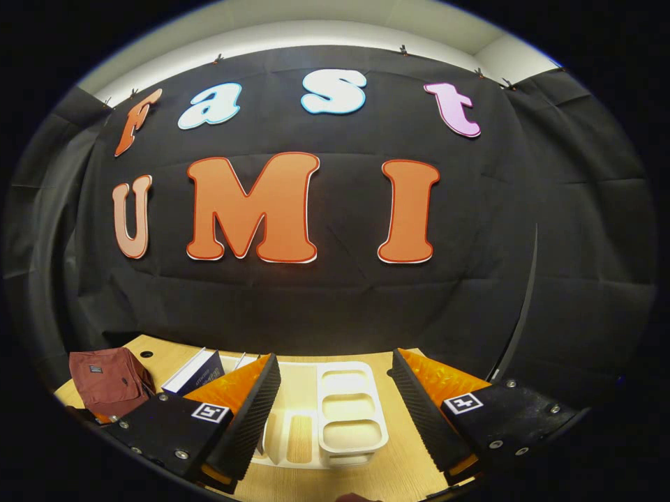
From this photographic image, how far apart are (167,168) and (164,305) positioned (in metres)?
0.486

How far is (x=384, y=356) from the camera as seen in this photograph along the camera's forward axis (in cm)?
62.9

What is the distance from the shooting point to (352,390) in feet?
0.971

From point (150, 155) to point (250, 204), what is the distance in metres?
0.430

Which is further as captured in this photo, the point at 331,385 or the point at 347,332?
the point at 347,332

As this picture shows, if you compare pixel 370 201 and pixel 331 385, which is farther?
pixel 370 201

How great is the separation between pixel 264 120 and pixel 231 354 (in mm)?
813

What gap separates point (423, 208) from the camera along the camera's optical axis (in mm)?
504

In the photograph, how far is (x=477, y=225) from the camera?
531 mm

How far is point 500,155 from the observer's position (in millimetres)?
502

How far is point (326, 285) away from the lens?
0.544 metres

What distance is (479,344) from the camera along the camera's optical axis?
2.045ft

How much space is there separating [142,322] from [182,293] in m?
0.294

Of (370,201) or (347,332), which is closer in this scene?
(370,201)

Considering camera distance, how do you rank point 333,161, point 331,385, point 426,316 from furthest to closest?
point 426,316, point 333,161, point 331,385

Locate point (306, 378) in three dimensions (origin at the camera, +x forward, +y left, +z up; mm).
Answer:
(355, 51, -273)

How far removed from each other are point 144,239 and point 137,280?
178 millimetres

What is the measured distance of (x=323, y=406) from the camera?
0.269m

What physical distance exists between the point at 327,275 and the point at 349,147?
35.3cm

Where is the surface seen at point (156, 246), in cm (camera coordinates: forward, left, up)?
(49.8, 51.6, 1.9)

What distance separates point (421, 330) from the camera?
62.5cm

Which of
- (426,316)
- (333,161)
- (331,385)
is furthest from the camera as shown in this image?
(426,316)

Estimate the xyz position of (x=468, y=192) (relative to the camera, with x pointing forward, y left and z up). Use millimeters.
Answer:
(511, -364, 183)
